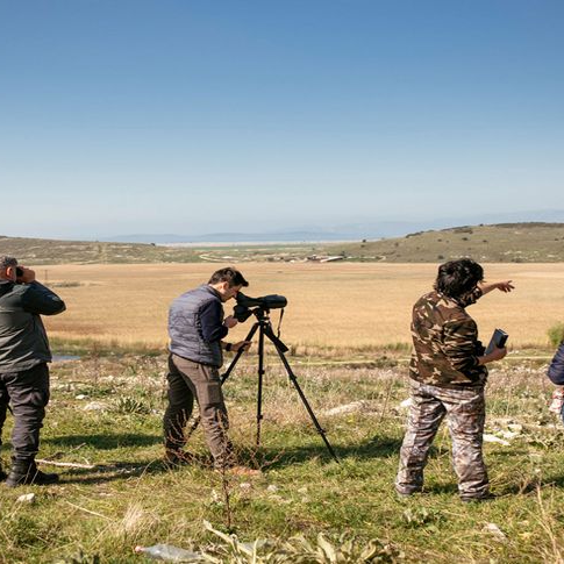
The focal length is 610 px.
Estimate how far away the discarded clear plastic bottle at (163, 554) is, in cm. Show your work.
Endpoints: (139, 546), (197, 561)
Physical size ≈ 35.6 cm
Size in the image = √((197 - 139)² + (561 - 546)²) = 60 px
Depth = focal length × physical size / size in the image = 610 × 35.6 / 60 = 361.9 cm
